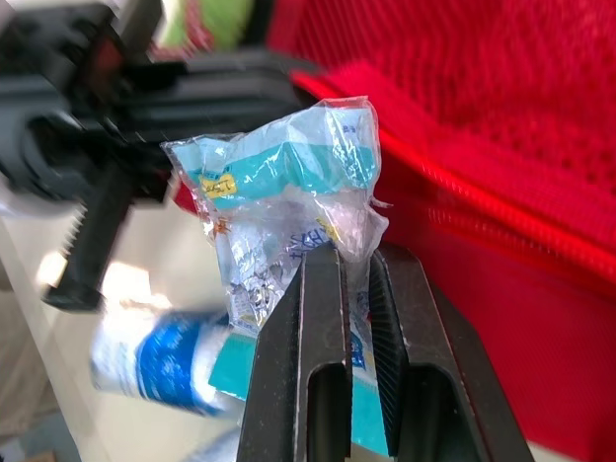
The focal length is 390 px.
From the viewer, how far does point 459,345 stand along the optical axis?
0.06m

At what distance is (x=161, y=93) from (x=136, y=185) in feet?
0.11

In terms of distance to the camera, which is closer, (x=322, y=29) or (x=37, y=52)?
(x=37, y=52)

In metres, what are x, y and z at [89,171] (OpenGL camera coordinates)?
(-0.064, 0.017, -0.112)

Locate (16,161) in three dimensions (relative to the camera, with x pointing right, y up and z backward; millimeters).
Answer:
(-80, 19, -105)

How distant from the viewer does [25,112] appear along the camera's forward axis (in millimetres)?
96

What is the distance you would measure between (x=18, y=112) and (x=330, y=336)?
0.314ft

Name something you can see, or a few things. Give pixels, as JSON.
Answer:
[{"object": "clear blue-printed packet", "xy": [288, 203]}]

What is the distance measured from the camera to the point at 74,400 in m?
0.25

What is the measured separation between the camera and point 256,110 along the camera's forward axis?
4.01 inches

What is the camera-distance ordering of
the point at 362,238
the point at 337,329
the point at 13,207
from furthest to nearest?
1. the point at 13,207
2. the point at 362,238
3. the point at 337,329

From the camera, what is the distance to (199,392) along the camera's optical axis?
153 mm

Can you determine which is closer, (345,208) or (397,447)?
(397,447)

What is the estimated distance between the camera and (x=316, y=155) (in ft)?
0.30

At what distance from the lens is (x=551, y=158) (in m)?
0.08

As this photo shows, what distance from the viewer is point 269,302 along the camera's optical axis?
111mm

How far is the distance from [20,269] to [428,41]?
36.9cm

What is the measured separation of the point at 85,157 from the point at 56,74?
0.02 meters
